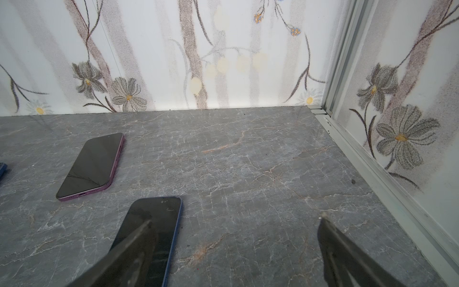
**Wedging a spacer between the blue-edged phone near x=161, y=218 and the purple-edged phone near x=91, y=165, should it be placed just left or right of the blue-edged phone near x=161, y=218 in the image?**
left

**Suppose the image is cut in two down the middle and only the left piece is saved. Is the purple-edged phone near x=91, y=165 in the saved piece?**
yes

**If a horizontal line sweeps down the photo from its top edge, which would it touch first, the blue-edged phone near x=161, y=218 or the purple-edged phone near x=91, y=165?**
the purple-edged phone

